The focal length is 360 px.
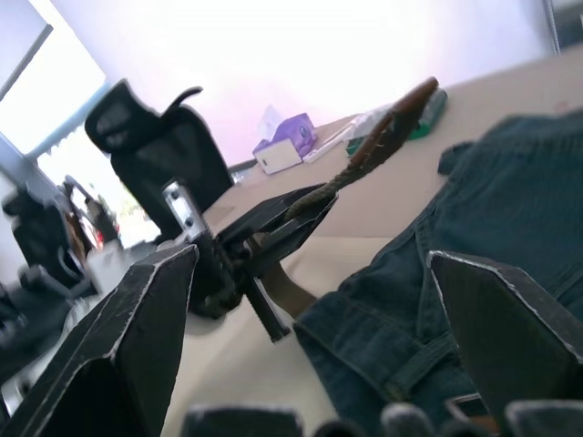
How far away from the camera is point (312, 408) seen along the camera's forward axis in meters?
0.250

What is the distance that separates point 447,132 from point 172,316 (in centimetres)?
49.4

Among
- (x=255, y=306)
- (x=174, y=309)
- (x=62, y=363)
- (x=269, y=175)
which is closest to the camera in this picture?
(x=62, y=363)

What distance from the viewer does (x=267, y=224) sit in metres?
0.228

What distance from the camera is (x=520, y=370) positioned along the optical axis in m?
0.068

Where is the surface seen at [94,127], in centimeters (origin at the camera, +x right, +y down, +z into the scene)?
(-59.2, -26.7, 105.7)

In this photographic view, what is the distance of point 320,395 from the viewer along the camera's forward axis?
0.836 feet

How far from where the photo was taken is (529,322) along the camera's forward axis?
0.214ft

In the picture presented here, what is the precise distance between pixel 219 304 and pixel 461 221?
0.220 metres

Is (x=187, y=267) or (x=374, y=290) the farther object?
(x=374, y=290)

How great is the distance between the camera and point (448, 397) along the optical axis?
0.651 ft

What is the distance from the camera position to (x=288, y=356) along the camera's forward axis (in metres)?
0.302

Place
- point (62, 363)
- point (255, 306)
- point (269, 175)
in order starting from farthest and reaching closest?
point (269, 175) → point (255, 306) → point (62, 363)

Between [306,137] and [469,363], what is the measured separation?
697 millimetres

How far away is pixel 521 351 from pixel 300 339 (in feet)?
0.771

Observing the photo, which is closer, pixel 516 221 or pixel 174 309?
pixel 174 309

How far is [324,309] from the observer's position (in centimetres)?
30.0

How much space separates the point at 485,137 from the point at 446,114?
189mm

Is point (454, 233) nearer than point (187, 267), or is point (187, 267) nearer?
point (187, 267)

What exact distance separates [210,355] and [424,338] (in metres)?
0.215

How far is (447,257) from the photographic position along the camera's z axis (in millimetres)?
97

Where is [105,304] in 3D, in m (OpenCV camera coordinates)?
(-0.036, 0.017, 0.068)

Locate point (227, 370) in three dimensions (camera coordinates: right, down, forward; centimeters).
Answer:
(-6.0, 14.0, 32.7)
